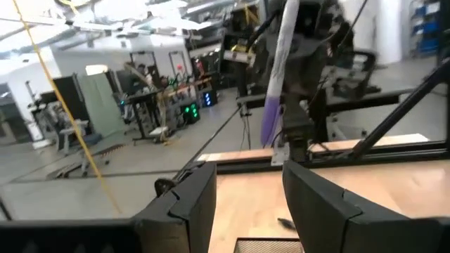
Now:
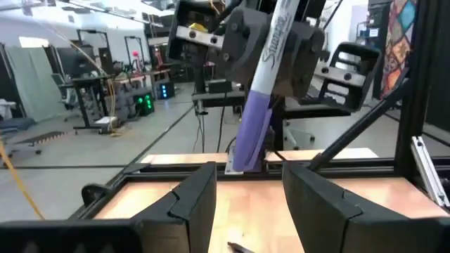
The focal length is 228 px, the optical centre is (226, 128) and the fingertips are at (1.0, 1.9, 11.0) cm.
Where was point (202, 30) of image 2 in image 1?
[241, 50]
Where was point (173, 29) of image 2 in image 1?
[221, 53]
